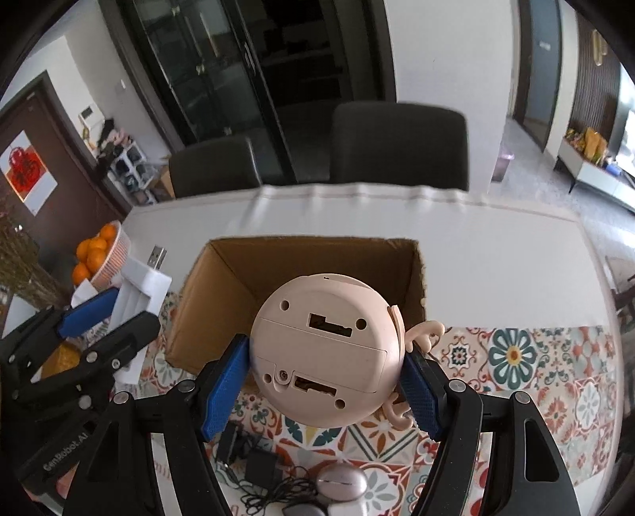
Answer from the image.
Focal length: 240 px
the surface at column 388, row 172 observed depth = 60.2 cm
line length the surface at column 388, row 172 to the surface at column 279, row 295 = 60.4 cm
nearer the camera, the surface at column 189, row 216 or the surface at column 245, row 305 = The surface at column 245, row 305
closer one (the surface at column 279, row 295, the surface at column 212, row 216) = The surface at column 279, row 295
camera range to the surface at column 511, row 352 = 25.8 cm
